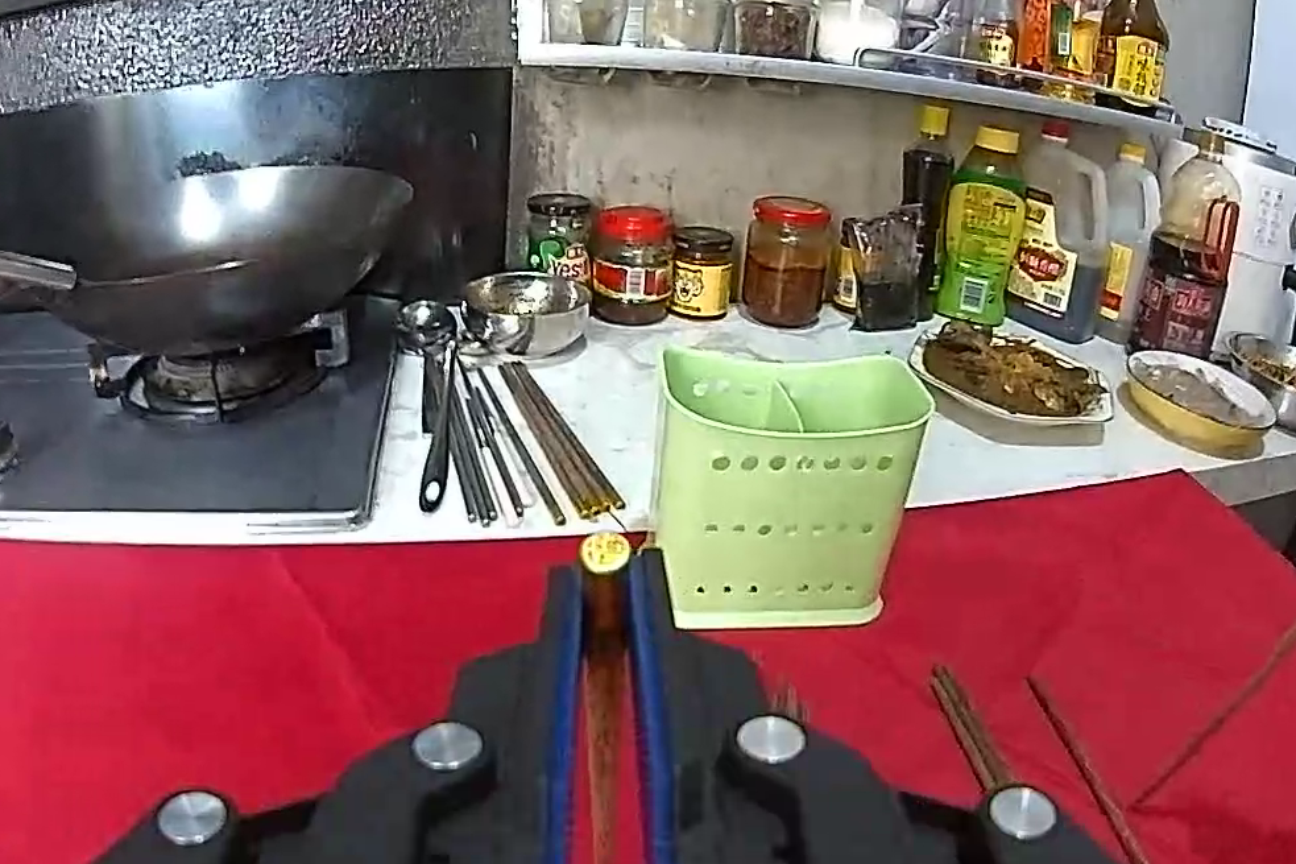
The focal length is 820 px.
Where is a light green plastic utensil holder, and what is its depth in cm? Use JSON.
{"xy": [783, 464], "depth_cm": 39.7}
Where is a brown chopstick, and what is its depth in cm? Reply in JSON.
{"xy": [1113, 810], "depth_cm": 30.3}
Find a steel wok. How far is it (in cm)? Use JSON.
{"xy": [219, 269], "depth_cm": 48.6}
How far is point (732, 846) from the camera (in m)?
0.068
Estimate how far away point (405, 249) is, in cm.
86.0
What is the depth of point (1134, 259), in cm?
85.0
